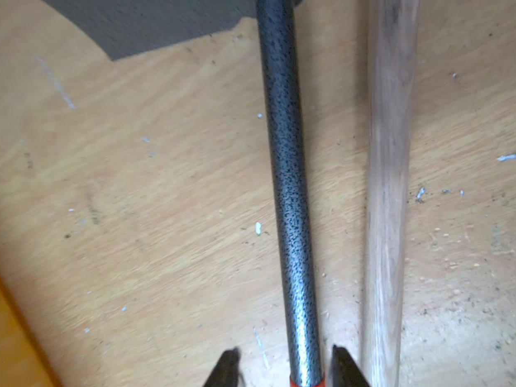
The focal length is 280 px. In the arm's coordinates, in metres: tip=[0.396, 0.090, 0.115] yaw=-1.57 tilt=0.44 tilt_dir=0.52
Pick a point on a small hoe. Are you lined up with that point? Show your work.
Small hoe: pixel (288, 175)
Spot straight below the gripper: (308, 282)
Gap right in the picture ~ -0.012 m
Gap up in the picture ~ 0.062 m
Picture right, in the arm's axes = (cos(yaw), sin(yaw)) = (cos(-1.57), sin(-1.57)) = (0.001, -1.000)
Picture up, in the arm's axes = (-sin(yaw), cos(yaw)) = (1.000, 0.001)
Move = gap right * picture right + gap up * picture up = -0.012 * (0.001, -1.000) + 0.062 * (1.000, 0.001) = (0.062, 0.012) m
Target = tip + move = (0.396, 0.090) + (0.062, 0.012) = (0.458, 0.102) m
Distance to move = sqrt(0.062**2 + 0.012**2) = 0.063 m
Lined up (within 0.02 m)? 0.063 >= 0.02, so no
